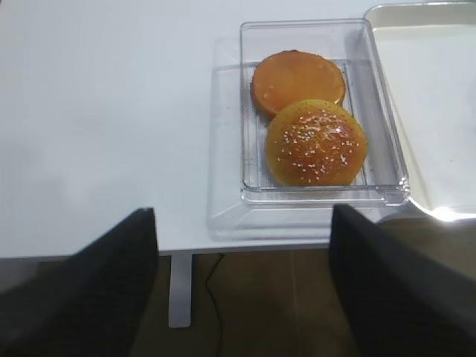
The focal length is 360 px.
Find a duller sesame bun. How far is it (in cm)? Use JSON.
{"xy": [316, 143], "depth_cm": 29.8}
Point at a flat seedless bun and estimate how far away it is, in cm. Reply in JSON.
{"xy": [297, 81], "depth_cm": 37.5}
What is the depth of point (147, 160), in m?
0.367
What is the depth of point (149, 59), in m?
0.432
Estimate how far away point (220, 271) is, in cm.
114.1
